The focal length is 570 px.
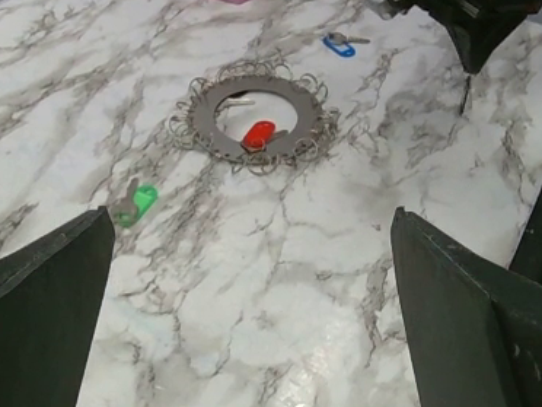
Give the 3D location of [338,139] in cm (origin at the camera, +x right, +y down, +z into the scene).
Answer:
(6.7, -6.4, 56.4)

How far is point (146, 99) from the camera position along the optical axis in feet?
1.992

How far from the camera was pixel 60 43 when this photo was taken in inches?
26.89

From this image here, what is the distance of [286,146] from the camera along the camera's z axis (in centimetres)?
55.4

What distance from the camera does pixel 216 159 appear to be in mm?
546

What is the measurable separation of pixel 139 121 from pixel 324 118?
0.626 feet

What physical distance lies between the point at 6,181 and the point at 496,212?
1.461 feet

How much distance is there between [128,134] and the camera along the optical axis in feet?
1.875

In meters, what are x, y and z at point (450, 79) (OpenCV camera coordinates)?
(0.203, -0.139, 0.630)

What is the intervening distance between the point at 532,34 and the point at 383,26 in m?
0.185

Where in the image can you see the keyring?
(308, 107)

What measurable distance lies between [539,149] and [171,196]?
35.9 cm

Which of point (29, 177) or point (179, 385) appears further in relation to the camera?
point (29, 177)

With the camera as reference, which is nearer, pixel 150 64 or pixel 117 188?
pixel 117 188

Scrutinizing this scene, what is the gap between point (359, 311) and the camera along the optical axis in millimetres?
439

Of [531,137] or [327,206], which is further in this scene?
[531,137]

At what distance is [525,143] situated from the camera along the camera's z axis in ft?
1.837

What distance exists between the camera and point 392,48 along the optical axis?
2.201 ft
